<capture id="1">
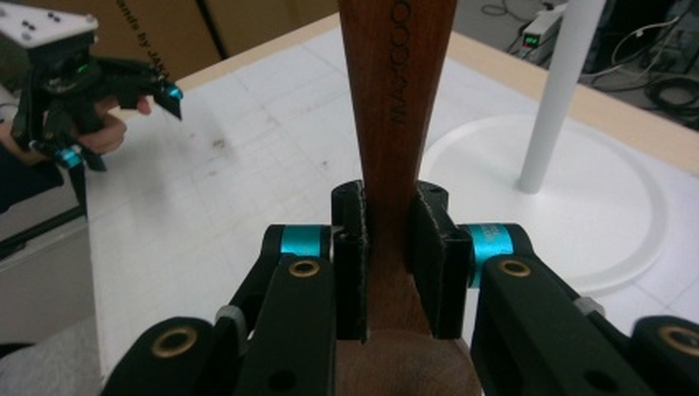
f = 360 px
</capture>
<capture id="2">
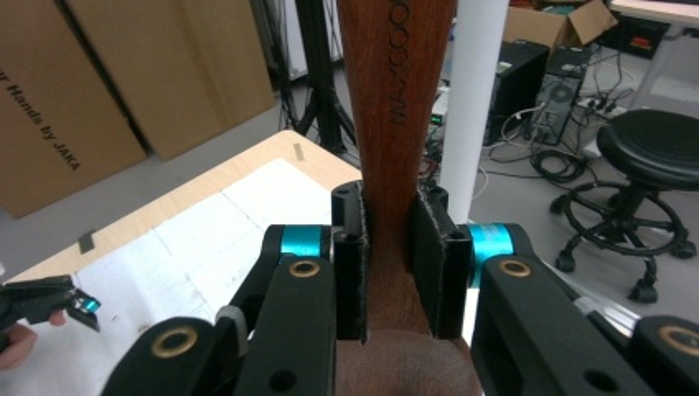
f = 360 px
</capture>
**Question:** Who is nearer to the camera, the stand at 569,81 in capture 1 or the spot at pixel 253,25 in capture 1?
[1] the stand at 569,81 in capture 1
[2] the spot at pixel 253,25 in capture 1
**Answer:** 1

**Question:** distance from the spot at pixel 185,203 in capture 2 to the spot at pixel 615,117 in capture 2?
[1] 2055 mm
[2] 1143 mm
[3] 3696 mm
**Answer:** 2

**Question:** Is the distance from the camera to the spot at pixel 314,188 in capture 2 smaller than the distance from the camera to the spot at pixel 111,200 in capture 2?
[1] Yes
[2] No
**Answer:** 1

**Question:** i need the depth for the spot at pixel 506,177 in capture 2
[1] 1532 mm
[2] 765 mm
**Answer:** 1

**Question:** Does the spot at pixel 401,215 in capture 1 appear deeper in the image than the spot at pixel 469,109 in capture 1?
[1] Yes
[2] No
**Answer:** 2

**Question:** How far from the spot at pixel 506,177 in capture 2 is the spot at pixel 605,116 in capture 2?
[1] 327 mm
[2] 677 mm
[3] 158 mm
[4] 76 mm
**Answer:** 2

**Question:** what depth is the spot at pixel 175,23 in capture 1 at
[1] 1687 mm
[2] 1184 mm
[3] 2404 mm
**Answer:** 1

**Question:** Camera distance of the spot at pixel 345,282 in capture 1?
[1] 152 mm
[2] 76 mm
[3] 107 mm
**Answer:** 2

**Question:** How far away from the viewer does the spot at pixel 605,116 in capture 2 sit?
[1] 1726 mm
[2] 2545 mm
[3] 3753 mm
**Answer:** 1

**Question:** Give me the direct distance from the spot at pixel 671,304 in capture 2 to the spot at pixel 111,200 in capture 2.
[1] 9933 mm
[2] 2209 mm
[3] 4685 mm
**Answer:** 2

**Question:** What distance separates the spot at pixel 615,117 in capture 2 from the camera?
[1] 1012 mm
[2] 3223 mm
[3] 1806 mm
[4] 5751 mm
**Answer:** 1

